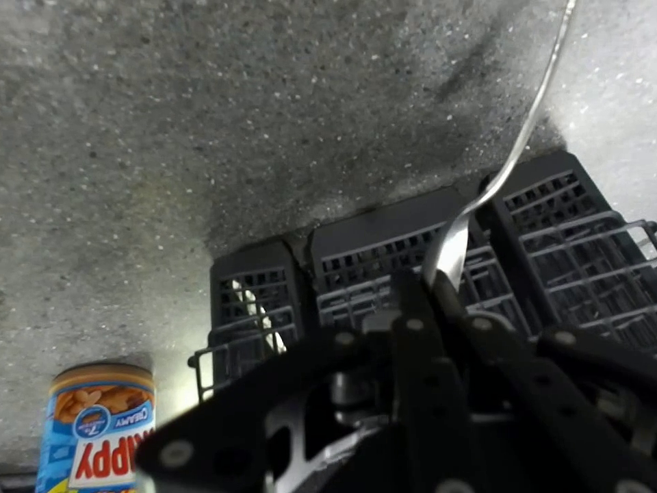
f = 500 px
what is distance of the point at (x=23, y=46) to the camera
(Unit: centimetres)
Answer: Estimated at 16.7cm.
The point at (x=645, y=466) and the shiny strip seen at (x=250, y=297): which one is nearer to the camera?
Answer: The point at (x=645, y=466), it seems.
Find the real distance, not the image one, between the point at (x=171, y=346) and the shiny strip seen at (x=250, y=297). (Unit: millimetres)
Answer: Somewhere around 123mm.
